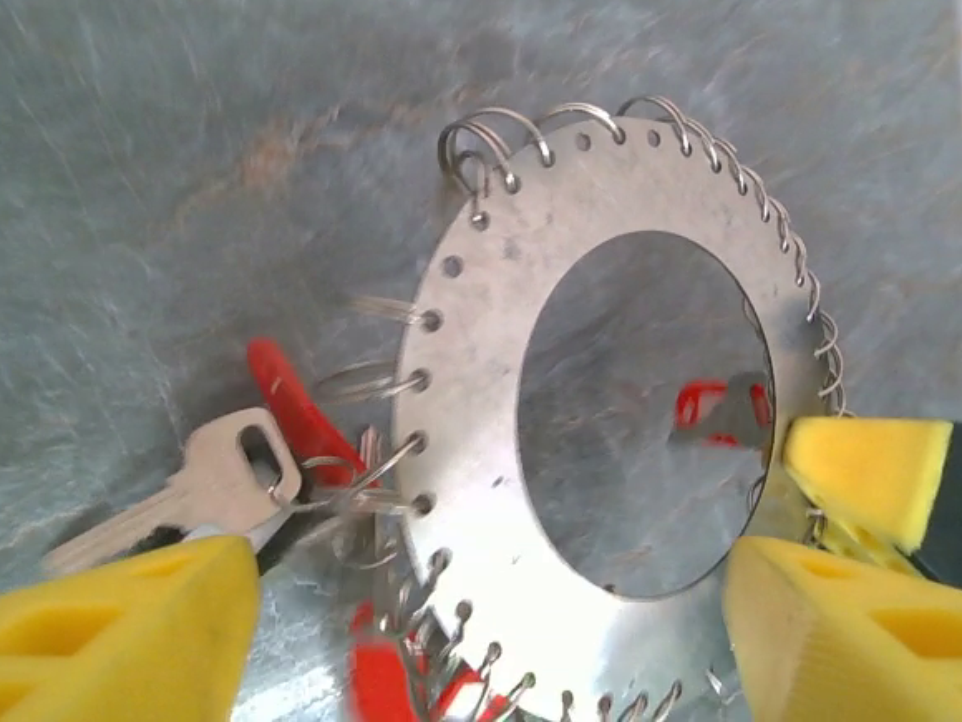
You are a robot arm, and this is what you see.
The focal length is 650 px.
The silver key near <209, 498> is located 77 millimetres from the end effector's fingertips.
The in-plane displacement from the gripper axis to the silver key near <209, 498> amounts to 61 millimetres left and 23 millimetres down.
